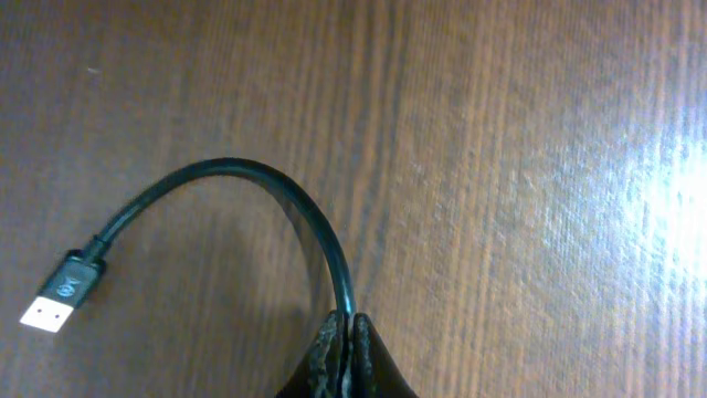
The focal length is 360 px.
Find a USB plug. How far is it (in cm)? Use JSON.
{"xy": [74, 278], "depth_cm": 14.3}
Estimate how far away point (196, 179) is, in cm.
14.3
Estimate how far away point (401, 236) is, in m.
0.120
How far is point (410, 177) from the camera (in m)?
0.122
